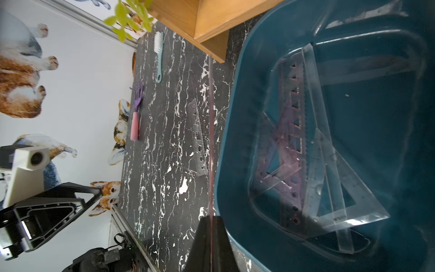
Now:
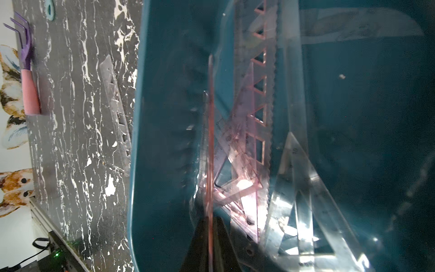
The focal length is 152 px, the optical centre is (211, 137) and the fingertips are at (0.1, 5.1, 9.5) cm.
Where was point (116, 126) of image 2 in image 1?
[195, 141]
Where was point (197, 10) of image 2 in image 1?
[257, 69]
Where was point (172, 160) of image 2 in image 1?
[241, 150]
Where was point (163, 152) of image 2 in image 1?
[236, 144]
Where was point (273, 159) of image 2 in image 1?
[308, 149]
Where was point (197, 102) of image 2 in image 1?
[255, 118]
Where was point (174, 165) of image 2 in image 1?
[242, 154]
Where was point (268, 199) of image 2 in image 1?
[306, 177]
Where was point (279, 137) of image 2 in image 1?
[310, 135]
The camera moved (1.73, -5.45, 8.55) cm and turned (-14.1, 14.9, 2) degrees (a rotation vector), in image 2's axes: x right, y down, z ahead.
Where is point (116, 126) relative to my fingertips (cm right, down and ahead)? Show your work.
Same point in image 1: (195, 141)
Lens distortion: small
Corrected for the turn = (195, 141) rotated by (14.1, -14.9, -2) degrees = (151, 103)
Disparity in x = 151 - 116 = 35 px
Pixels from centre = 151 - 211 = -60 px
Depth = (focal length * move right - pixels from centre * move ahead) / disparity = (152 * 1.73 - (-60) * 8.55) / 35 = (262.96 - (-513)) / 35 = 775.96 / 35 = 22.2 cm
Right of the camera = (x - centre x) * depth / focal length = (116 - 211) * 22.2 / 152 = -13.9 cm
Down from the camera = (y - centre y) * depth / focal length = (126 - 137) * 22.2 / 152 = -1.6 cm
From the fingertips = (right, down, depth) - fingertips = (-13.9, -1.6, 22.2) - (0.1, 5.1, 9.5) = (-14.0, -6.7, 12.7) cm
Between the fingers? no
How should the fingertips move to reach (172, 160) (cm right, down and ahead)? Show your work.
Same point in image 1: (241, 150)
Lens distortion: small
Corrected for the turn = (241, 150) rotated by (14.1, -14.9, -2) degrees = (201, 112)
Disparity in y = 112 - 160 = -48 px
Pixels from centre = 112 - 137 = -25 px
Depth = (focal length * move down - pixels from centre * move ahead) / disparity = (152 * (-5.45) - (-25) * 8.55) / (-48) = (-828.4 - (-213.75)) / (-48) = -614.65 / (-48) = 12.8 cm
Right of the camera = (x - centre x) * depth / focal length = (172 - 211) * 12.8 / 152 = -3.3 cm
Down from the camera = (y - centre y) * depth / focal length = (160 - 137) * 12.8 / 152 = 1.9 cm
From the fingertips = (right, down, depth) - fingertips = (-3.3, 1.9, 12.8) - (0.1, 5.1, 9.5) = (-3.4, -3.2, 3.3) cm
Between the fingers? no
